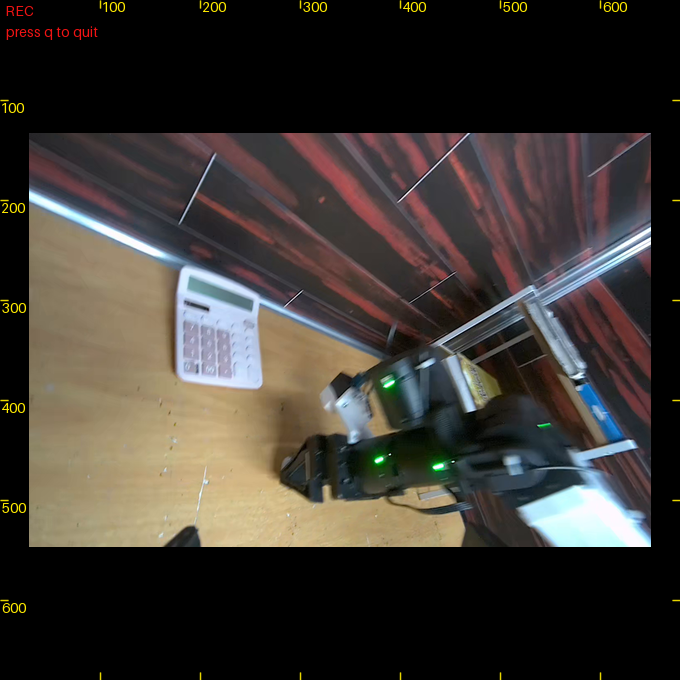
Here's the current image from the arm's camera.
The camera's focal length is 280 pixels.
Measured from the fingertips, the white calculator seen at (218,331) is 34.7cm away.
